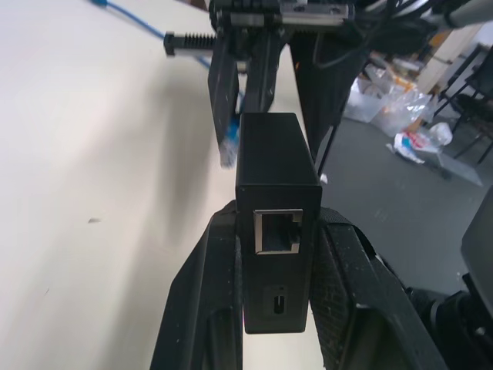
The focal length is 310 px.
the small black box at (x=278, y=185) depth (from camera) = 7cm
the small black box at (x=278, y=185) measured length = 7cm
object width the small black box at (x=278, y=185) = 2cm
